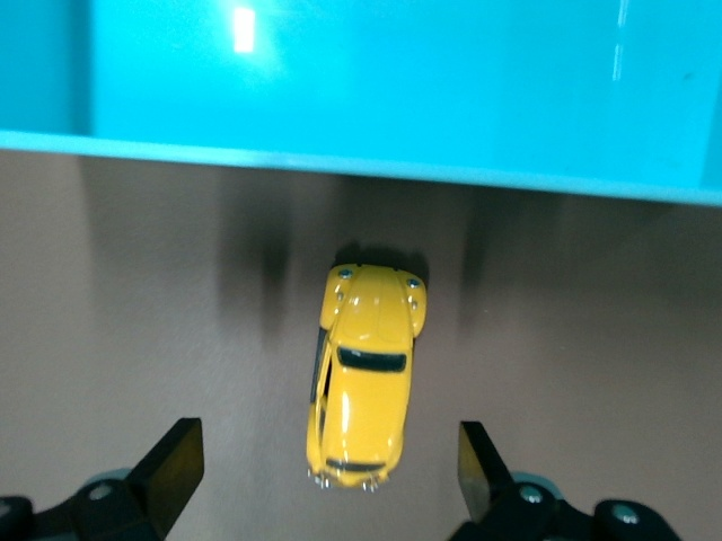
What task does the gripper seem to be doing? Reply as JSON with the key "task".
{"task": "moving in to pick up the toy car, possibly to put it in the blue bin"}

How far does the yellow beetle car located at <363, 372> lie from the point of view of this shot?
approx. 16.8 centimetres

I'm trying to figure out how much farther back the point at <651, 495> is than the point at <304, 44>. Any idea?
approx. 4.3 centimetres

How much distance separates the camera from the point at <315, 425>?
approx. 17.8 centimetres

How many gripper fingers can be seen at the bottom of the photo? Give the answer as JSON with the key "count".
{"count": 2}

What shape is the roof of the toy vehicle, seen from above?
Roughly rectangular with rounded edges

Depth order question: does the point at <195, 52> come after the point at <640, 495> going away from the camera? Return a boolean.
false

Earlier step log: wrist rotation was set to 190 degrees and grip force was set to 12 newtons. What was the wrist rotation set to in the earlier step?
190 degrees

